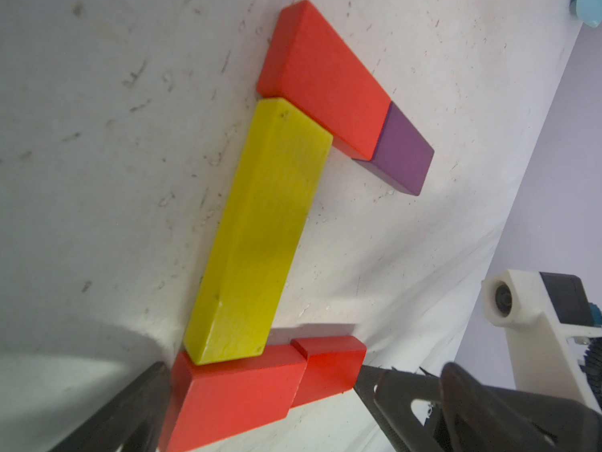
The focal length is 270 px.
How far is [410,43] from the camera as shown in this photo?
0.474 ft

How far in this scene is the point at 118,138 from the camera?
7.5cm

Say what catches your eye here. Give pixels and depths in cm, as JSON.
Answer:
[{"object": "dark purple block", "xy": [400, 154], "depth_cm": 14.2}, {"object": "red block", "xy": [325, 79], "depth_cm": 9.6}, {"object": "long yellow wooden block", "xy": [259, 234], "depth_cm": 9.6}]

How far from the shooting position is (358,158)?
0.130 m

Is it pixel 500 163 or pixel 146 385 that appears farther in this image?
pixel 500 163

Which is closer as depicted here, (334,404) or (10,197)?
(10,197)

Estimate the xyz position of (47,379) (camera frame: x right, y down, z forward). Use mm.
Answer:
(-73, 41, 80)

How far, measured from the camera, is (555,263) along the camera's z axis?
0.405 m

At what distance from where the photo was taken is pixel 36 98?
6.3 cm

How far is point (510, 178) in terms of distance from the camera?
363 mm

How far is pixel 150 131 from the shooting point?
7.9 centimetres

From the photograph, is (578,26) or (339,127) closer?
(339,127)

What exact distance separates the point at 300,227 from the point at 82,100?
7.3cm

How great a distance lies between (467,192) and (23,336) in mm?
312

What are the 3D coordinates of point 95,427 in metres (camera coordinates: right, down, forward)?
(-0.050, 0.046, 0.068)

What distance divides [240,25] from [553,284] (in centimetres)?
21.5

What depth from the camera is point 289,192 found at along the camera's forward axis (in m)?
0.100

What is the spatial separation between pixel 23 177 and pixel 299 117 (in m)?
0.075
